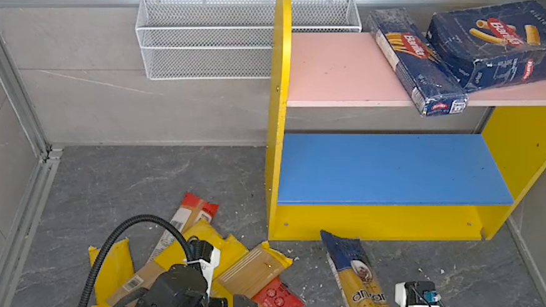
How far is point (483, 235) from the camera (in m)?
1.04
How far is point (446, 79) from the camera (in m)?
0.70
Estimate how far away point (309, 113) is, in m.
1.19
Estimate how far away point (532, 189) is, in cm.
90.4
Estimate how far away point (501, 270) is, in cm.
99.6
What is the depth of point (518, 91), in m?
0.74
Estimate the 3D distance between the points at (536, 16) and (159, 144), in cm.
87.6
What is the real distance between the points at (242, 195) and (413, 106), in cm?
51.3
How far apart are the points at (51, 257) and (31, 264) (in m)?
0.04
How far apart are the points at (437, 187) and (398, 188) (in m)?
0.08
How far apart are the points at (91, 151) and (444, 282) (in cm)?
91.8
